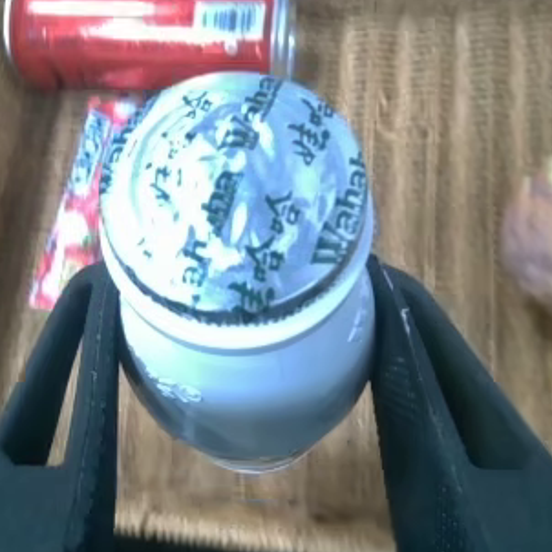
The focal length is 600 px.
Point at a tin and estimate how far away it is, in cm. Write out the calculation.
Location: (97, 33)
Edge pixels: (4, 36), (295, 31)
Size in pixels = sqrt((295 - 4)**2 + (36 - 31)**2) = 291 px
Real size ~ 15.2 cm
Depth = focal length * real size / size in pixels = 600 * 15.2 / 291 = 31.3 cm
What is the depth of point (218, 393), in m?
0.094
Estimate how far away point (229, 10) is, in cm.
28.7
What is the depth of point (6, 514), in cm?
7.1
